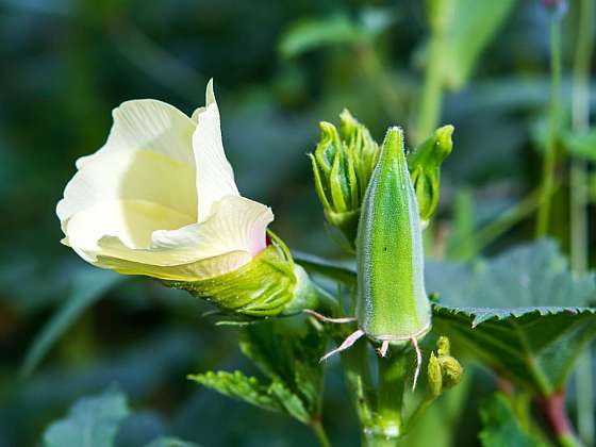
From the image, estimate how long the green okra pod at (391, 252) really is. (Unit: centimetres)
7.1 centimeters.
How long is the flower petal at (182, 243) in reality (centimetres)?
6.2 centimeters.
Teleop here, how wide is the leaf at (280, 366) so I can set the jaws (centimetres)?
3.8 centimeters.
Tell me how wide the green okra pod at (391, 252) is. (Unit: centimetres)
2.2 centimeters.
